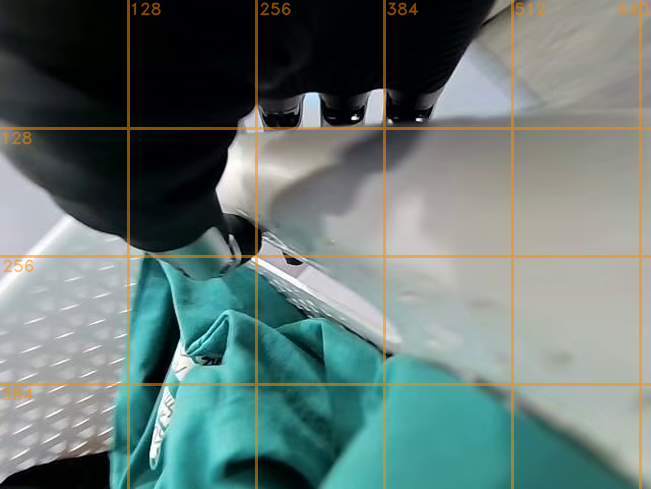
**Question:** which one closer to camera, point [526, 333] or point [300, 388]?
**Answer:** Point [526, 333]

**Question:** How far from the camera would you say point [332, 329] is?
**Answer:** 131 millimeters

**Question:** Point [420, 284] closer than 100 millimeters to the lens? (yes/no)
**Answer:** Yes

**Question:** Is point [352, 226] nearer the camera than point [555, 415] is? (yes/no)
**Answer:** No

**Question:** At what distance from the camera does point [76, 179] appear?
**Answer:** 50 millimeters

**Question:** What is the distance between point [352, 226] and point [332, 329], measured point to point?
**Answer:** 57 millimeters

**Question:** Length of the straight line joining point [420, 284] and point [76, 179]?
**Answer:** 74 millimeters

